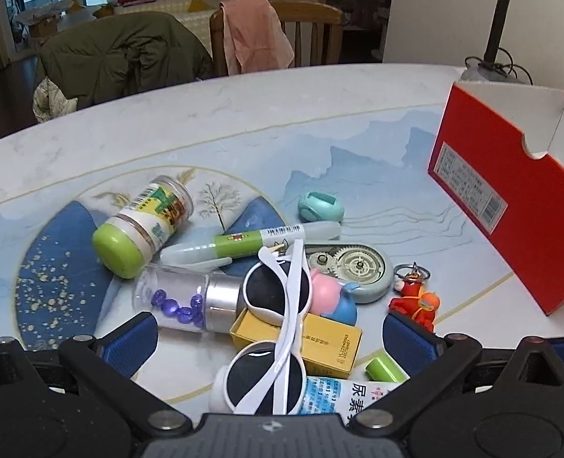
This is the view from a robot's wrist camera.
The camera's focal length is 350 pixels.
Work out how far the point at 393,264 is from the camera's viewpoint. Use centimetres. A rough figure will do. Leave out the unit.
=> 28
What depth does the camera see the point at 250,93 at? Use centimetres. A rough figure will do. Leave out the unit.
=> 48
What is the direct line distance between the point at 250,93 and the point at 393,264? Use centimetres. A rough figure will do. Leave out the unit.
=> 33
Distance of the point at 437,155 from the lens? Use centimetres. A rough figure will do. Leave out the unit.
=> 34
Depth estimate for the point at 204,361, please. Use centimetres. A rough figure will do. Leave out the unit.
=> 21
